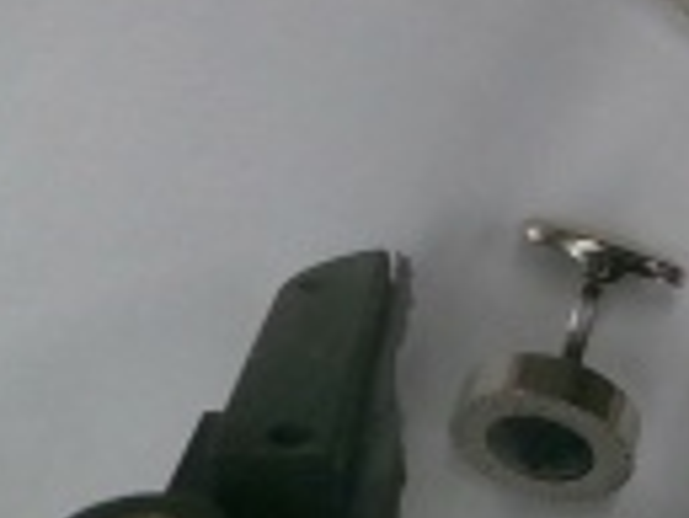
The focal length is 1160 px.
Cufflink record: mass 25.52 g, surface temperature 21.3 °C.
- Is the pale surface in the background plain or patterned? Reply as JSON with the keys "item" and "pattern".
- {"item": "background surface", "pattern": "plain"}
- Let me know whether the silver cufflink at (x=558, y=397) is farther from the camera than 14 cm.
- No
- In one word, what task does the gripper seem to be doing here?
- Grasping
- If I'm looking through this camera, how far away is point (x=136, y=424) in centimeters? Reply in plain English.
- By my estimate, point (x=136, y=424) is 12.1 cm from the camera.
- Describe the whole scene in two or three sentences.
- A dark gripper finger reaches in from the bottom of the view over a plain, pale surface. To its right is a silver-coloured cufflink with a round, dark-centred face and a bar at the other end of its post. The picture is rather blurry.
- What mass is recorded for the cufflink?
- 25.52 g
